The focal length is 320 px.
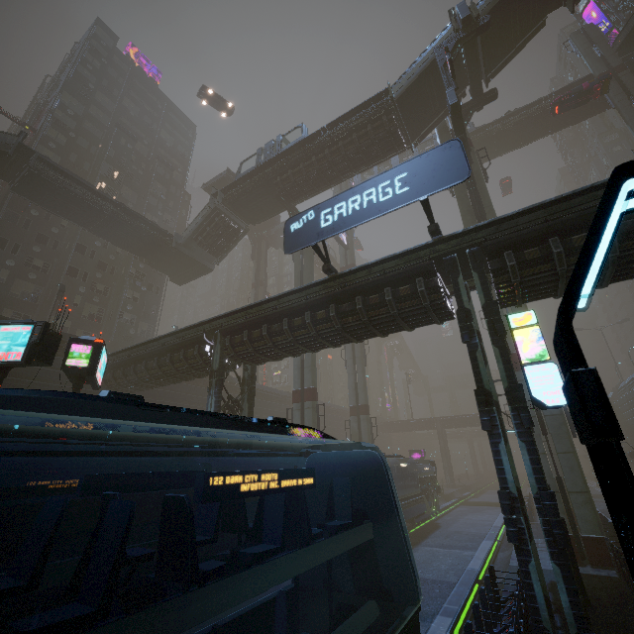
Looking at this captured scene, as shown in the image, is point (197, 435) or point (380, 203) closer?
point (197, 435)

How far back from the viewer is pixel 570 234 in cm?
1058

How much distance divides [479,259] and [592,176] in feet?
251

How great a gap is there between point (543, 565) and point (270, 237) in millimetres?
51327

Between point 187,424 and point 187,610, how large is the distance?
1.76 m

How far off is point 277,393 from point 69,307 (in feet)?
83.1

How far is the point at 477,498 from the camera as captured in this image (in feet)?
165

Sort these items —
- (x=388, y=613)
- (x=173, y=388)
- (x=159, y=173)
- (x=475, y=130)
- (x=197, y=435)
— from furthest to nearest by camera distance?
(x=159, y=173) → (x=475, y=130) → (x=173, y=388) → (x=388, y=613) → (x=197, y=435)

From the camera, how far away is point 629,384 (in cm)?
4150

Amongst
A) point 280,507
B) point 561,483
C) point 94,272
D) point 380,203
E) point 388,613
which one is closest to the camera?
point 280,507

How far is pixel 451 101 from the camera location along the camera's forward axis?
65.8 feet

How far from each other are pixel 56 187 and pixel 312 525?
3313 centimetres

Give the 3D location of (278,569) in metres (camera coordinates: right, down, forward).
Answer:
(-0.42, 2.75, 3.45)

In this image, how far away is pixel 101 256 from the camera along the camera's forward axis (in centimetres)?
3812

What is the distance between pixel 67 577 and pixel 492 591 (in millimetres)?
11529

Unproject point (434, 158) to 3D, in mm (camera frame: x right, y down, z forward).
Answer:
(4247, -5752, 11469)

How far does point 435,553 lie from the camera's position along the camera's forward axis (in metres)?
21.3

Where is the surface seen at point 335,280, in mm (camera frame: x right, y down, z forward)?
(833, -1643, 14406)

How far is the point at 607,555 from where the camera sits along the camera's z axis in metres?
14.1

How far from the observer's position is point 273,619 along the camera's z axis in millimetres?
5590

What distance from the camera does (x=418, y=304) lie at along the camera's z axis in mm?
12977

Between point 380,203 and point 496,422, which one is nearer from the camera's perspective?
point 496,422

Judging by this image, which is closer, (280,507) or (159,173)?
(280,507)
